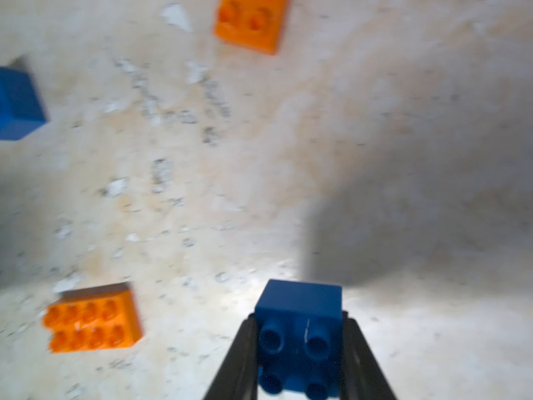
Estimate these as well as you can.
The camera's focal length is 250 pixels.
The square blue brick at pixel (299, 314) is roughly 2.7 cm across.
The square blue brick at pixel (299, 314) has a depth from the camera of 8.3 cm.
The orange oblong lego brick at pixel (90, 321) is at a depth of 16.0 cm.
